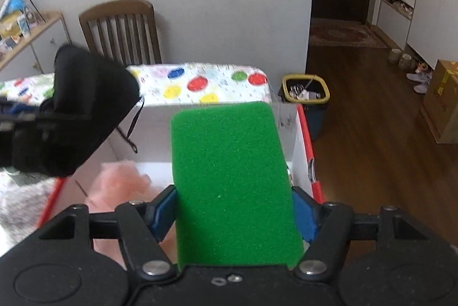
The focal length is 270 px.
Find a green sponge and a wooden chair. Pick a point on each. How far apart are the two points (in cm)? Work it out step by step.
Green sponge: at (231, 182), depth ≈ 13.8 cm
Wooden chair: at (120, 31), depth ≈ 120.5 cm
Gap across the image ≈ 78.8 cm
Depth gap = 120.5 - 13.8 = 106.7 cm
Total distance = sqrt(gap across the image^2 + depth gap^2) = sqrt(78.8^2 + 106.7^2) = 132.6 cm
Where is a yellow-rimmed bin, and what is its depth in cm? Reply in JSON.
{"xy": [306, 95], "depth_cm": 133.0}
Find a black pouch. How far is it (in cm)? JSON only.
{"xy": [88, 103], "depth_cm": 15.2}
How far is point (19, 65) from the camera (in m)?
0.83
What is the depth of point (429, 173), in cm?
120.1
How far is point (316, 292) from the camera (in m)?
0.05
